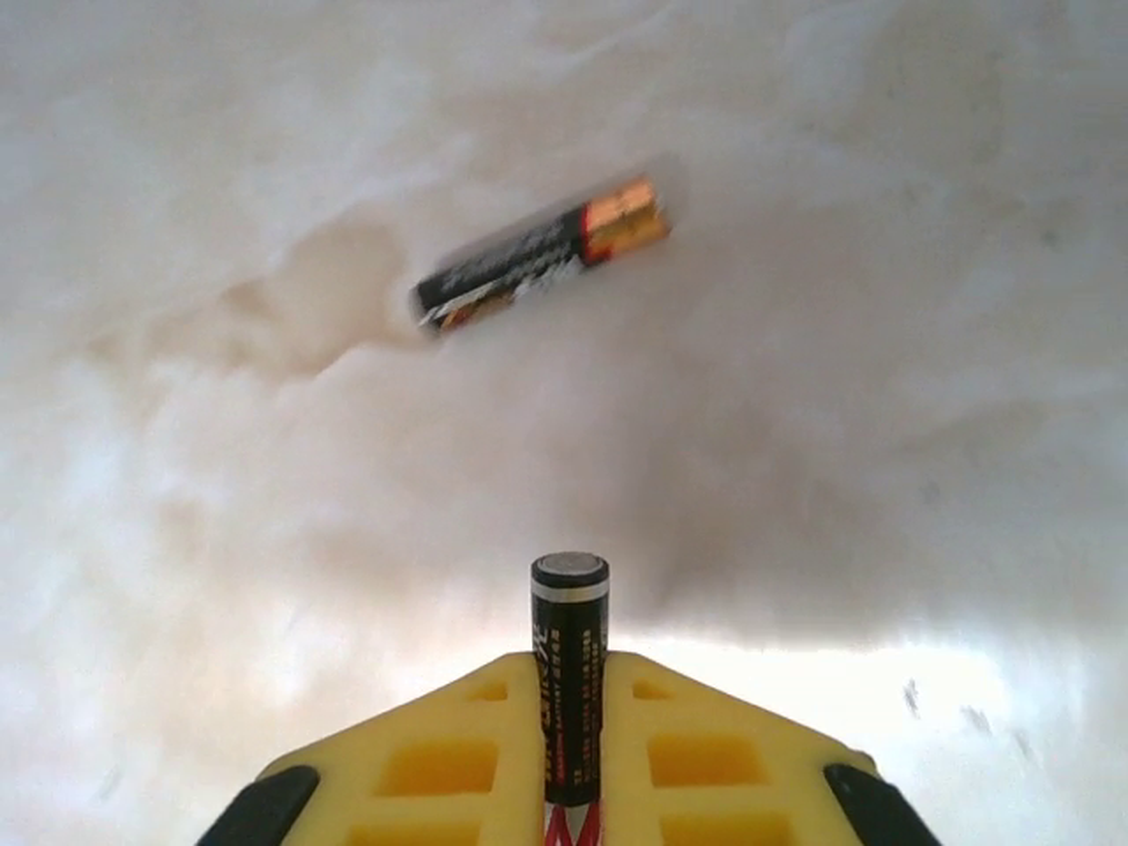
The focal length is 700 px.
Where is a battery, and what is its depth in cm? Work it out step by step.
Location: (617, 221)
Endpoints: (417, 311), (660, 203)
Span in the image = sqrt((660 - 417)^2 + (311 - 203)^2) = 266 px
Actual span: about 4.3 cm
Depth = focal length * actual span / span in the image = 700 * 4.3 / 266 = 11.3 cm
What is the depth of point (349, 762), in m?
0.064
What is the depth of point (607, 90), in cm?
11.2
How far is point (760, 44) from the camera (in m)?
0.106
